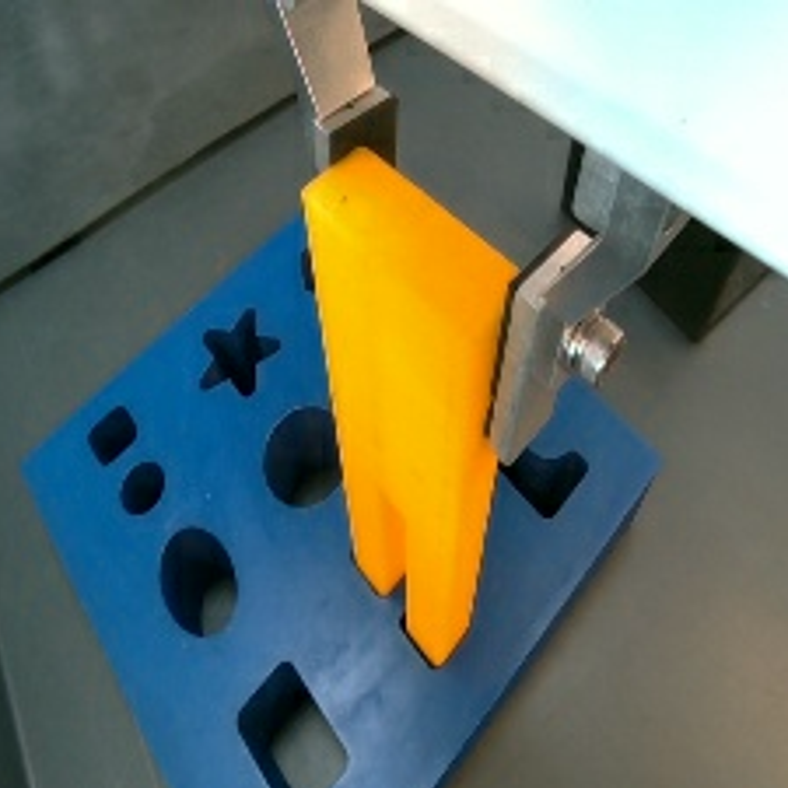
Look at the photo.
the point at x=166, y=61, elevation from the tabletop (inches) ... 1.9
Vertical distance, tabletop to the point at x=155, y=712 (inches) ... 1.9
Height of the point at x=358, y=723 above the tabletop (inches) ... 1.9
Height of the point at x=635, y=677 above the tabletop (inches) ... 0.0
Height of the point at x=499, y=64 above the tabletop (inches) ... 9.0
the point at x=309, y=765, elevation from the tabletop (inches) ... 0.0
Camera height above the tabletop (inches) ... 11.0
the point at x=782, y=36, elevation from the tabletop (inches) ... 9.5
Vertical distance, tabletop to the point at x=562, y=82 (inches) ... 9.1
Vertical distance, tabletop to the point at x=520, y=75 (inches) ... 9.0
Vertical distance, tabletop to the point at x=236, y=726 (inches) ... 1.9
